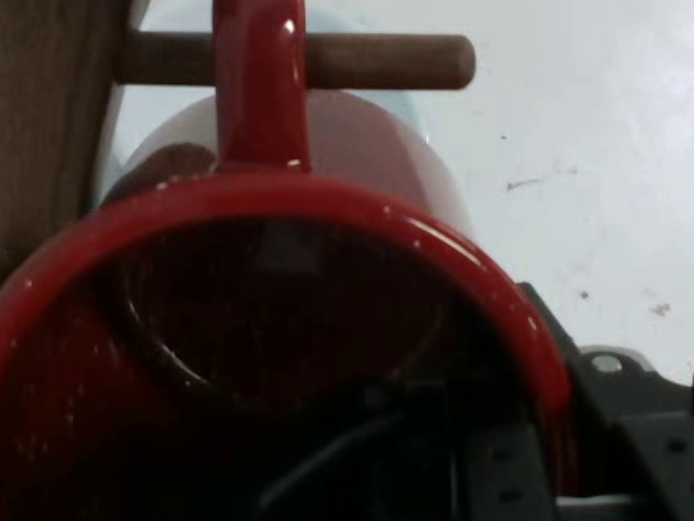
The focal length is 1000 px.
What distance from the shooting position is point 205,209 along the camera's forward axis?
13.5cm

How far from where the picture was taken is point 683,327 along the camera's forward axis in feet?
1.896

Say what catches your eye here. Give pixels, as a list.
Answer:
- red mug [291,309]

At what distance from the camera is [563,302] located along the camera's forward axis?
1.826 feet

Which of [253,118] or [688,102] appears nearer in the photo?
[253,118]

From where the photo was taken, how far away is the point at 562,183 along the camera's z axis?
59.6 centimetres

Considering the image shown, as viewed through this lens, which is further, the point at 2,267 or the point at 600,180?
the point at 600,180

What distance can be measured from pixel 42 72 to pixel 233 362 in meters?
0.078

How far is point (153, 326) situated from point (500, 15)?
487 millimetres

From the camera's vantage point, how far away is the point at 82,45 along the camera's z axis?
6.36 inches

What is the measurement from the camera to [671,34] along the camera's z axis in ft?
2.284

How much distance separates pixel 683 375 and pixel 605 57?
222 mm

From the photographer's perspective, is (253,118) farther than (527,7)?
No

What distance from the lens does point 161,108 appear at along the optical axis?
1.570 ft

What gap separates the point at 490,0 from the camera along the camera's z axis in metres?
0.648

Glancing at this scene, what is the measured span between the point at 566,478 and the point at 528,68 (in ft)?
1.681

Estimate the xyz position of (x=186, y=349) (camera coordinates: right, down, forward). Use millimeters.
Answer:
(-34, 19, 215)

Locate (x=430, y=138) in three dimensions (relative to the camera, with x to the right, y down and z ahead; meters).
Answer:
(0.048, -0.070, 0.576)
